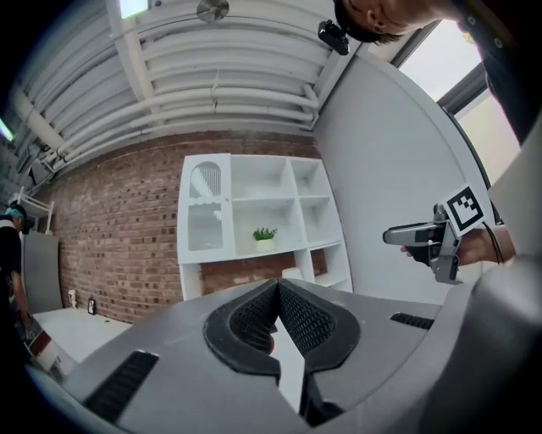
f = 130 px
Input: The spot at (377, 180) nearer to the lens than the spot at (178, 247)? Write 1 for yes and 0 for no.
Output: 0
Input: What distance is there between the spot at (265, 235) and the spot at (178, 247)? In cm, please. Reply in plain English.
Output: The distance is about 51.4 cm.
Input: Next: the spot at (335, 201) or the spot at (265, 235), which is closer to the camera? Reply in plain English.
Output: The spot at (265, 235) sits closer.
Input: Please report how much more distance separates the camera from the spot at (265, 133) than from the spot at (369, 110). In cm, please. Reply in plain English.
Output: by 58.3 cm
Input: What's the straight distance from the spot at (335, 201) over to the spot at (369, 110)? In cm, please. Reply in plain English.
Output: Approximately 90.7 cm.
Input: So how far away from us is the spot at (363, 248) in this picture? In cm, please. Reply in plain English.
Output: The camera is 98.3 cm from the spot at (363, 248).
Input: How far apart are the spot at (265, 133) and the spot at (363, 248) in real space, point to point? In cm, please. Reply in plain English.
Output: That's roughly 154.2 cm.
